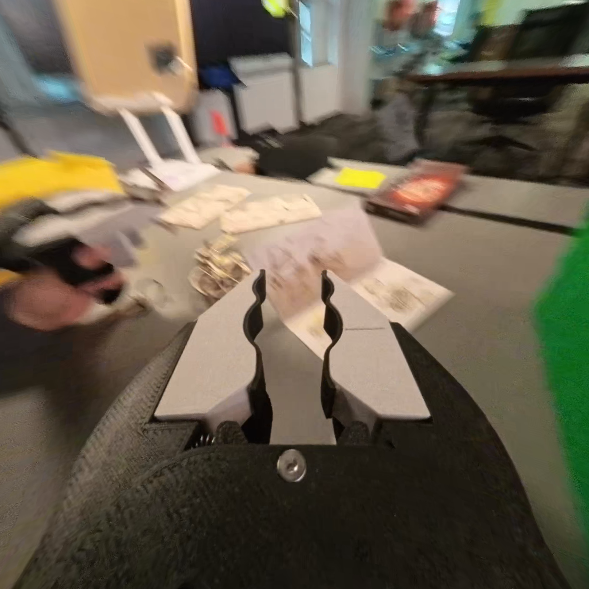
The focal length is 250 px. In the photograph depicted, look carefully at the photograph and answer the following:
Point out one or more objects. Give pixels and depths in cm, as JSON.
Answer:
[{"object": "small wooden assembly", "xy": [220, 271], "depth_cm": 30.5}, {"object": "printed instruction sheet", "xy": [404, 296], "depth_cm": 27.1}]

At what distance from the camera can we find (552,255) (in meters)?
0.299

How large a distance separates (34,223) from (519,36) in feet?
11.122

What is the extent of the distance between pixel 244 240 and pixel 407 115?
2241 mm

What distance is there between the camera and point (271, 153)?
684 mm

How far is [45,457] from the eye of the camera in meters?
0.185

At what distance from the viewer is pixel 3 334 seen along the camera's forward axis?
283 mm

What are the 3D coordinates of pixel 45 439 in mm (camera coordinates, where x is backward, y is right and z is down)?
(-195, -196, 114)

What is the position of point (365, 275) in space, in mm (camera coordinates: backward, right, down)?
(-302, 86, -24)

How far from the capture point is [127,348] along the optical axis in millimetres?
253

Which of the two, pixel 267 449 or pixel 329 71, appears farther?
pixel 329 71

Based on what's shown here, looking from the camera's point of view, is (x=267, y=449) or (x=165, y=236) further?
(x=165, y=236)

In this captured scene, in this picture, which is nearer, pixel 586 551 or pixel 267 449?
pixel 267 449

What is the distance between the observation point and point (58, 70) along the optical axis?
3.434ft

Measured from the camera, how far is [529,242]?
32.1 cm

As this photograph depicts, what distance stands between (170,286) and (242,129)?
1941mm

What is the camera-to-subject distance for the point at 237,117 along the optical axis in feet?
5.794

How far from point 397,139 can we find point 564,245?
87.74 inches
